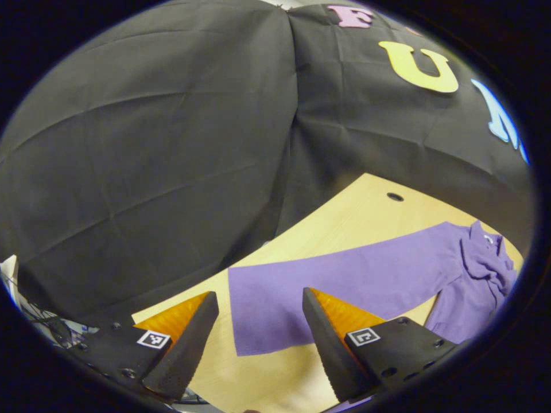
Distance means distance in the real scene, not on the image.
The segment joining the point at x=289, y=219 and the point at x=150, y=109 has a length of 104 centimetres.
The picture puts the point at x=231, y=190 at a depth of 78 centimetres.
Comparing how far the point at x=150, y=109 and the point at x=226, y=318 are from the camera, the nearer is the point at x=226, y=318.
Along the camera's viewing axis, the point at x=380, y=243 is 31 centimetres out.
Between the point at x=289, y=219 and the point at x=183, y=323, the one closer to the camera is the point at x=183, y=323.
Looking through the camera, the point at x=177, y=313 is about 9 centimetres away.
